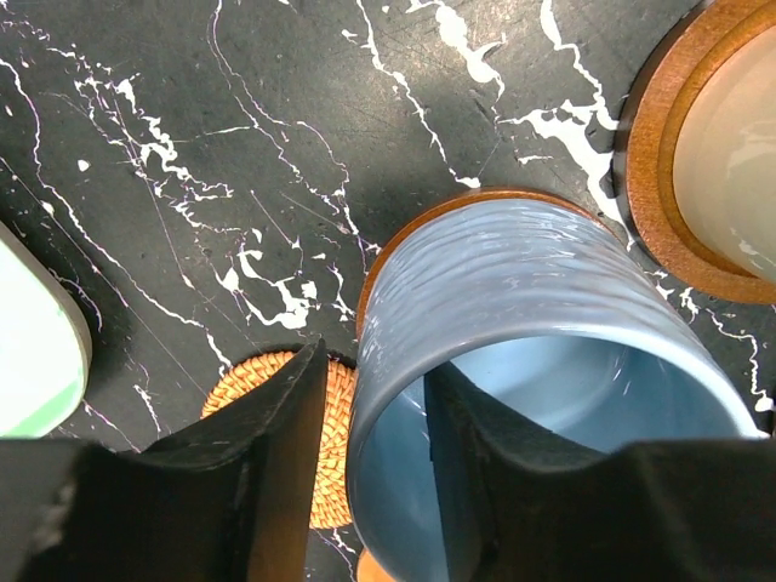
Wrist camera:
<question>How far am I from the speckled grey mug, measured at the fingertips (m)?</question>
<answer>It's 0.059 metres.</answer>
